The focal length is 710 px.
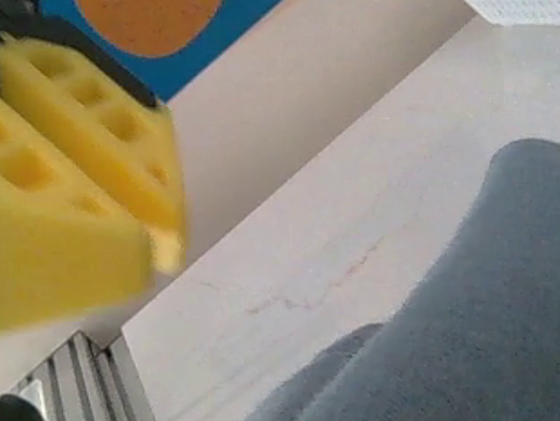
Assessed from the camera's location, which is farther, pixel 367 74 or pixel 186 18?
pixel 367 74

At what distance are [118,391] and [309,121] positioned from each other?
0.35 meters

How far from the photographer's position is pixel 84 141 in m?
0.15

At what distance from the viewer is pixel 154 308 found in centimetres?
69.3

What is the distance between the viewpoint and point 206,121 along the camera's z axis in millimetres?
734

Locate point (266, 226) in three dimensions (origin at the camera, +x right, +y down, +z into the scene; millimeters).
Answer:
(-14, 16, 677)

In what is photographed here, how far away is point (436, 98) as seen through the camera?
67.0 cm

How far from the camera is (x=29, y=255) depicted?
0.12 m

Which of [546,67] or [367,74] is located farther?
[367,74]

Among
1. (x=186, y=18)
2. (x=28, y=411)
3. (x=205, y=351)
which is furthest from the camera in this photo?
(x=186, y=18)

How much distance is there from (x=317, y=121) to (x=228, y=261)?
19.9 centimetres

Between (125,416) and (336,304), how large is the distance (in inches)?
8.33

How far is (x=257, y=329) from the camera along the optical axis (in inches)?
21.98

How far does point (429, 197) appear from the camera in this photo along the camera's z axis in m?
0.56

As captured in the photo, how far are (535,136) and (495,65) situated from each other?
131 mm

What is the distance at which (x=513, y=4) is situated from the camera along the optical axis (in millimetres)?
629

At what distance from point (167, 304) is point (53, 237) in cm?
56.7

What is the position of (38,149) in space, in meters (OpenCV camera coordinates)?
(-0.047, -0.012, 0.135)

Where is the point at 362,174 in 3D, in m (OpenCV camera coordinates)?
(0.072, -0.031, 0.646)

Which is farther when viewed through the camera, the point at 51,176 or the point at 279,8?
the point at 279,8

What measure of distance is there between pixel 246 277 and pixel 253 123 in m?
0.19

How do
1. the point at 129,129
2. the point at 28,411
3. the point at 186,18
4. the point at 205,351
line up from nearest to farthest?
the point at 129,129, the point at 28,411, the point at 205,351, the point at 186,18

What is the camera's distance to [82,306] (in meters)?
0.13
